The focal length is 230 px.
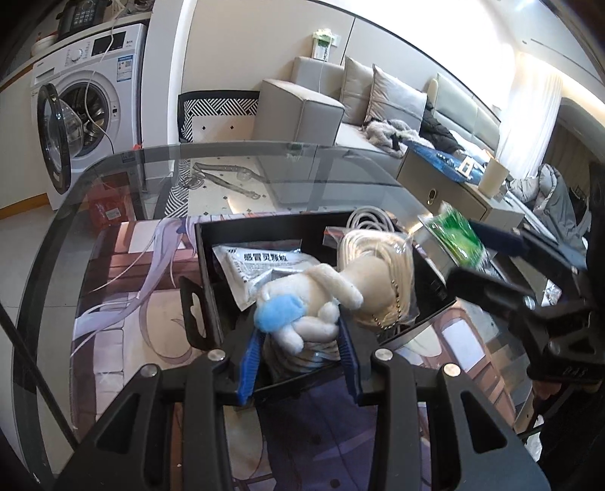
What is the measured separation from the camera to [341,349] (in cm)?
9.8

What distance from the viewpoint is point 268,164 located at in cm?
46.5

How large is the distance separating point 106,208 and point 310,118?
76.4cm

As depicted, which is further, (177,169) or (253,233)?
(177,169)

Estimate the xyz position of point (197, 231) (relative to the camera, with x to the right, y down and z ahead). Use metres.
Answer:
(-0.071, -0.013, 0.147)

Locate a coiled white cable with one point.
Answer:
[369, 223]

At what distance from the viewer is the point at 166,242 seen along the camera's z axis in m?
0.225

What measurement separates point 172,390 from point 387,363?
76mm

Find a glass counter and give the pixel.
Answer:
(265,162)

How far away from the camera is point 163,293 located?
18.4 centimetres

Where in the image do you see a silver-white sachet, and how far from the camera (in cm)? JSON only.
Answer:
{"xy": [257, 272], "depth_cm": 14.4}

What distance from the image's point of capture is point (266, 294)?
11.4 centimetres

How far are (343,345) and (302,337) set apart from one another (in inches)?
0.84

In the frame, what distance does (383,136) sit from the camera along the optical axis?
1.006 m

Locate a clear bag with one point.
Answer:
(403,267)

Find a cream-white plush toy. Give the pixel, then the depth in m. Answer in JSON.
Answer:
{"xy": [314, 298], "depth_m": 0.116}

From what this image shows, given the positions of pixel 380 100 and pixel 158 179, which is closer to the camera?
pixel 158 179

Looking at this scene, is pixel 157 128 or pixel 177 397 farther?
pixel 157 128

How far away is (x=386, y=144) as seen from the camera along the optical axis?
1020mm

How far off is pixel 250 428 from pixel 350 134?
1253mm

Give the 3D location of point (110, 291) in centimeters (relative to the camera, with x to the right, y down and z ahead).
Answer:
(-18.5, 3.9, 16.6)

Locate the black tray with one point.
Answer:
[206,264]

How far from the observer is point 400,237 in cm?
18.1
